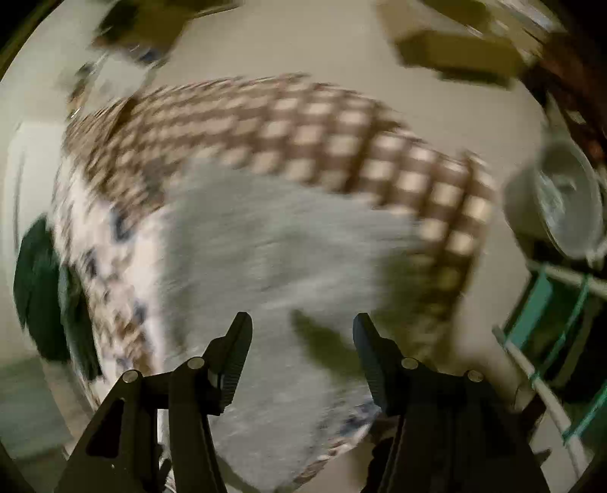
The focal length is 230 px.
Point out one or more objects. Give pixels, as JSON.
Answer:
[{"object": "grey towel", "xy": [266, 258]}]

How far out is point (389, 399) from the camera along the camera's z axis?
0.211 ft
